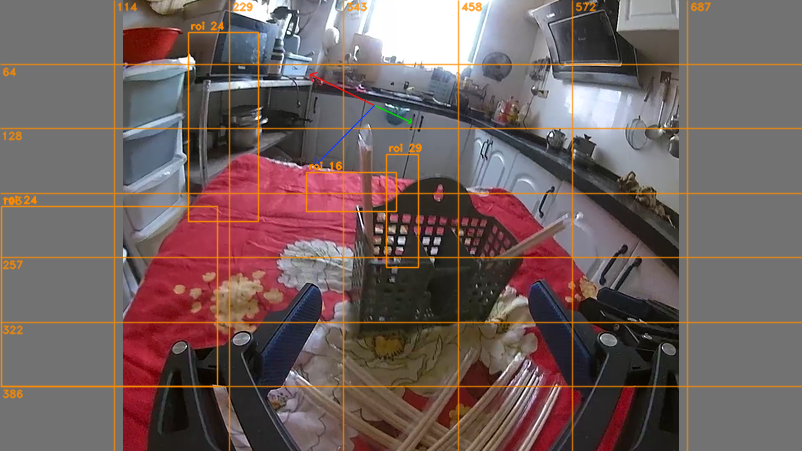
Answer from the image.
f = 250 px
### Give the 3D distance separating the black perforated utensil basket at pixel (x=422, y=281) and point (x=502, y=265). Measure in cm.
about 9.6 centimetres

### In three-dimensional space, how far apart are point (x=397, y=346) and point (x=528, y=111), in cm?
about 229.1 centimetres

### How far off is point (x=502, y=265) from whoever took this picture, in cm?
about 26.3 centimetres

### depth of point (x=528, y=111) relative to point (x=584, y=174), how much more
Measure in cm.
about 120.1 centimetres

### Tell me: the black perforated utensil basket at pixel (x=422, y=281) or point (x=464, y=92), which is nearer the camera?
the black perforated utensil basket at pixel (x=422, y=281)

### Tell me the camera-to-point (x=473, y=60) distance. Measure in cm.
about 200.2 centimetres

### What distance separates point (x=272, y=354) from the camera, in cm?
about 6.8 centimetres

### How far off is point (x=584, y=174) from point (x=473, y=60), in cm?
about 193.8 centimetres

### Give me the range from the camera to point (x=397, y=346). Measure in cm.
about 24.9 centimetres

